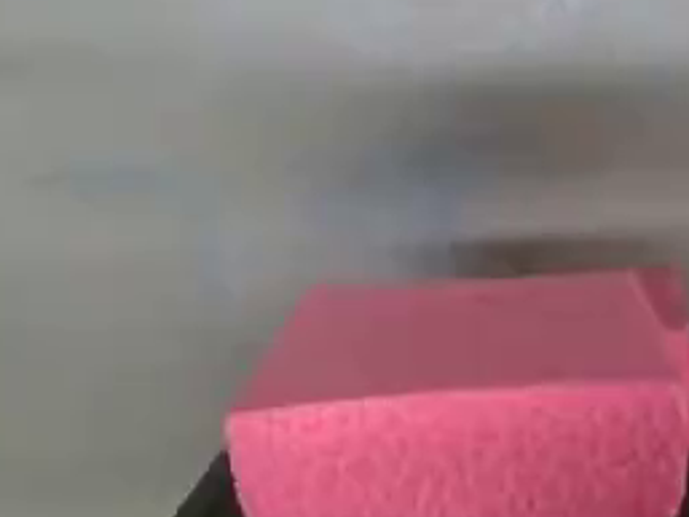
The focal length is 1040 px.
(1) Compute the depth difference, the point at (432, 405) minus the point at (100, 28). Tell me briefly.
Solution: Estimated -6.7 in.
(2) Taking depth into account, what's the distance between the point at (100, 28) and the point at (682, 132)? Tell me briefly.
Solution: Approximately 6.2 in.
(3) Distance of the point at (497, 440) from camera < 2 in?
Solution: Nope.
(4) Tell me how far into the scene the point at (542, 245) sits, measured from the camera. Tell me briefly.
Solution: 11.0 in from the camera.
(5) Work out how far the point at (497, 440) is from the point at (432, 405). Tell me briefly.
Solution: Roughly 0.3 in in a straight line.
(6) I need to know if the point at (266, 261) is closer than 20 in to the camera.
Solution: Yep.
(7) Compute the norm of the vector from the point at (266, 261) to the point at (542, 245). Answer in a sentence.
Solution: I get 3.0 in.
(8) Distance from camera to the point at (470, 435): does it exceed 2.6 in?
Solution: Yep.
